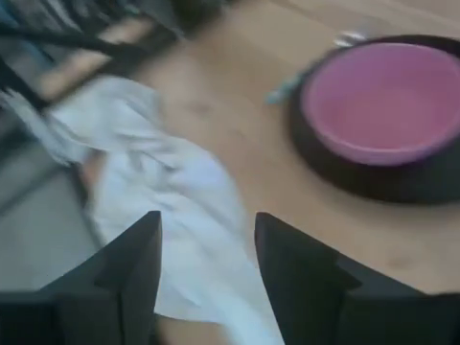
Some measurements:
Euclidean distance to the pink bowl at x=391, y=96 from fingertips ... 15 in
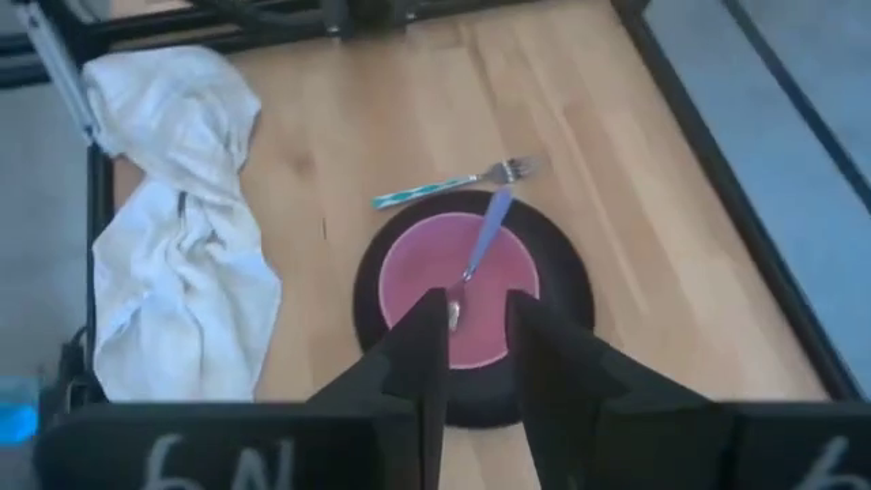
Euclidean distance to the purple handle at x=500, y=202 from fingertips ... 13 in
